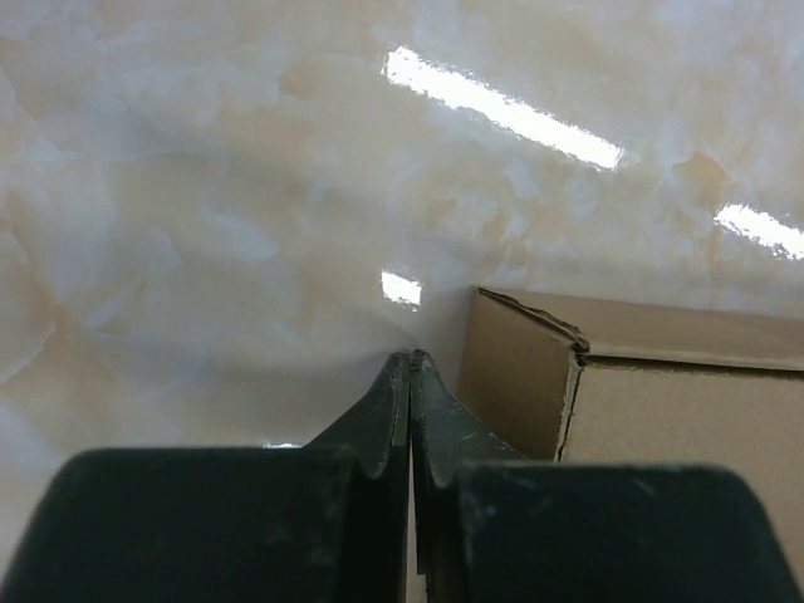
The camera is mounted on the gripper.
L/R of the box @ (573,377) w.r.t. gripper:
Right.
